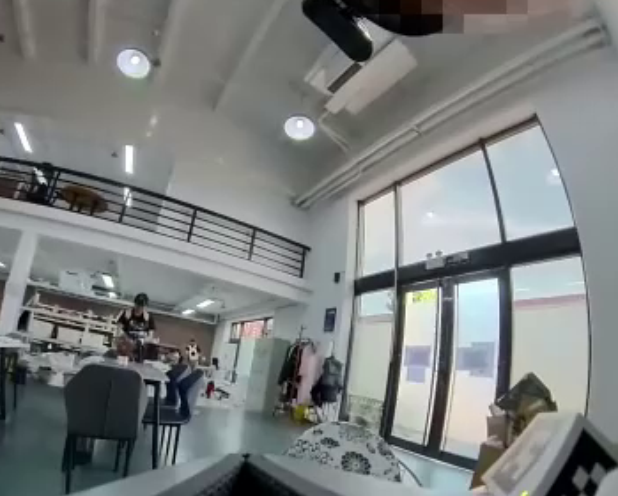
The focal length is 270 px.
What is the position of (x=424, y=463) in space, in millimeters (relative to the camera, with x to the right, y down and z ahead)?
(1601, 2472, 2622)

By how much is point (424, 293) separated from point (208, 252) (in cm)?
356.3

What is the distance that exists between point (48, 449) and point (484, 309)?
4706 mm

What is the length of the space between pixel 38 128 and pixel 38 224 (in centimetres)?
364.5

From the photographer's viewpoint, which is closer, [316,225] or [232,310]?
[316,225]

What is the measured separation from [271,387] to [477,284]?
4.047 metres

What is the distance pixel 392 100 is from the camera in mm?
4859

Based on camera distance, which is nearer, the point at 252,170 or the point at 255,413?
the point at 255,413

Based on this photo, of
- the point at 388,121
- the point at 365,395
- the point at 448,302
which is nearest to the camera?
the point at 448,302

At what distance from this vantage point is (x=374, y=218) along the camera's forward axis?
544.3 centimetres

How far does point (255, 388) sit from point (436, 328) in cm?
373.7

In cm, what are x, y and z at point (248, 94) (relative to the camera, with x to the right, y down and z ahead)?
(-102.2, -306.3, 515.6)

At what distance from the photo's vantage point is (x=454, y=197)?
4.167 meters

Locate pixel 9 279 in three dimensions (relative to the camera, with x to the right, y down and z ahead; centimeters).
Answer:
(-427.8, 11.6, 241.2)

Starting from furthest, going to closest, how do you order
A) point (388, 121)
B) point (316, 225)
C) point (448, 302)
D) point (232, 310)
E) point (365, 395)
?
point (232, 310) → point (316, 225) → point (388, 121) → point (365, 395) → point (448, 302)

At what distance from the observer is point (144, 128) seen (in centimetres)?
492.9

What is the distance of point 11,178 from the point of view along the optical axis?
117.80 inches

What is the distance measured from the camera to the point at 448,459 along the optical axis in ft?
8.671

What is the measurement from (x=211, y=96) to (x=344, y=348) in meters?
5.611

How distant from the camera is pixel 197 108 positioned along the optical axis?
5.418 meters

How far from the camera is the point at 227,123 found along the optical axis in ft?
18.867

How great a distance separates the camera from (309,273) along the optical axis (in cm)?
595.9
